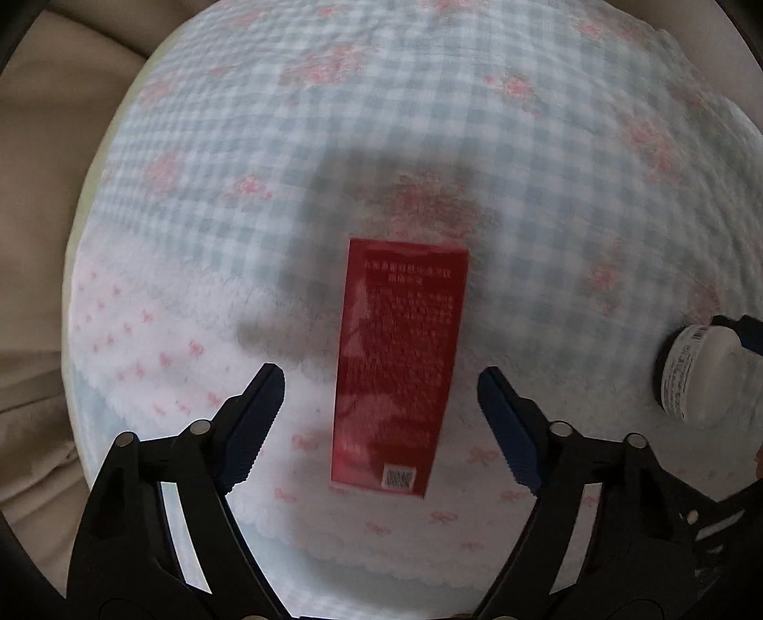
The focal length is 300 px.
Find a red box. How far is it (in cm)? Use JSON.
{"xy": [399, 367], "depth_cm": 10.3}
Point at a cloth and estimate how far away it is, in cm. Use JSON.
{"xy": [476, 118], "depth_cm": 12.6}
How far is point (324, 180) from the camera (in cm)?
14.1
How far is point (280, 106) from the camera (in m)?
0.14
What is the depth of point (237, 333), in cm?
14.9
